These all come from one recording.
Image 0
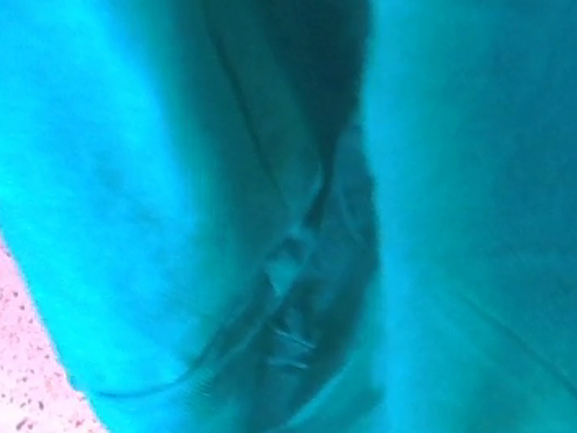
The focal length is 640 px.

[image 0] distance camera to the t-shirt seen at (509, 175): 7.6 centimeters
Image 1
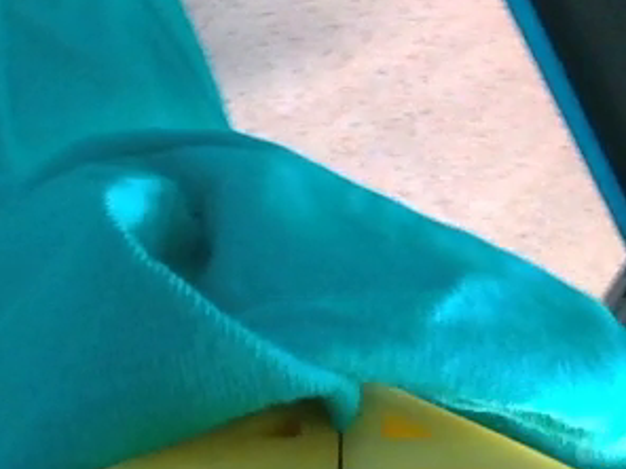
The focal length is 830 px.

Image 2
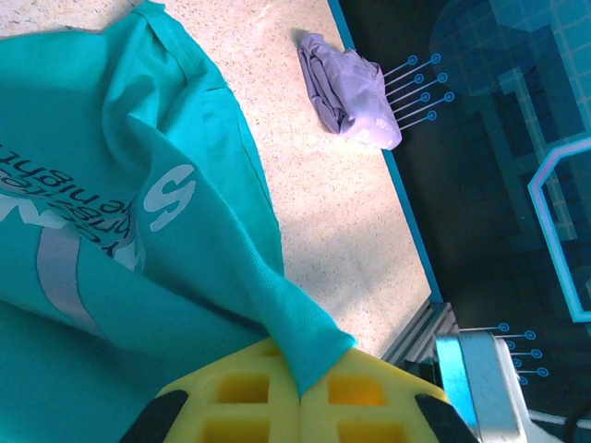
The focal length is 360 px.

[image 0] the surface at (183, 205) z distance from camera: 8.5 centimeters
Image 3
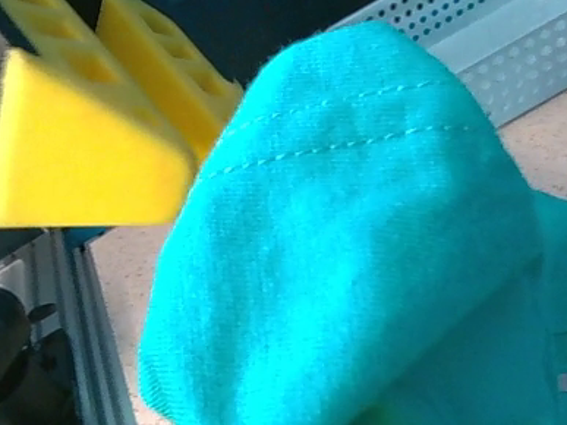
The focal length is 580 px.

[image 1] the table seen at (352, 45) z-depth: 49.3 centimeters
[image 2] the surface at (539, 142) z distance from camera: 58.1 centimeters
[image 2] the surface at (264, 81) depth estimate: 46.9 centimeters
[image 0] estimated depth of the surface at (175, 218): 8.6 centimeters
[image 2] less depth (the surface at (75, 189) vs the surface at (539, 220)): The surface at (75, 189)
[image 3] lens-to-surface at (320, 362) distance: 6.3 centimeters
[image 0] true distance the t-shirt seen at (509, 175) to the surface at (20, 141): 5.9 centimeters
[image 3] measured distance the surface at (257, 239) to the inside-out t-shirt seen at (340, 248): 1.0 centimeters
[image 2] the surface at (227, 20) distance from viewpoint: 44.5 centimeters
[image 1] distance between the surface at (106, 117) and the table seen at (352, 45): 19.3 centimeters
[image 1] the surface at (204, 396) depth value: 7.9 centimeters
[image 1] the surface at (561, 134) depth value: 65.4 centimeters
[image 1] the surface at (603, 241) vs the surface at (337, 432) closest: The surface at (337, 432)
